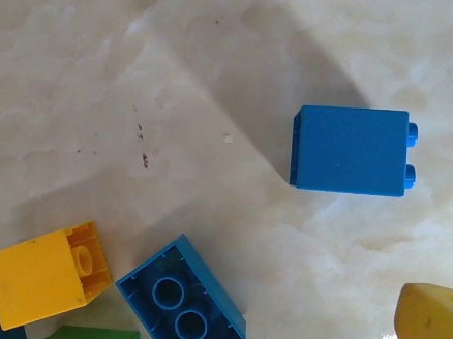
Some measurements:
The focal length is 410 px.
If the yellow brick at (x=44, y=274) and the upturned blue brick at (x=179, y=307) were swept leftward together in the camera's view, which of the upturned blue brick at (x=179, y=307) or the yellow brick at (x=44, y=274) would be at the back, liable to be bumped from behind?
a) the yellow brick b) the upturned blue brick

b

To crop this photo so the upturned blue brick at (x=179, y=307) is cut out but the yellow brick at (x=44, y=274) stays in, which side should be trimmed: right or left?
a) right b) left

a

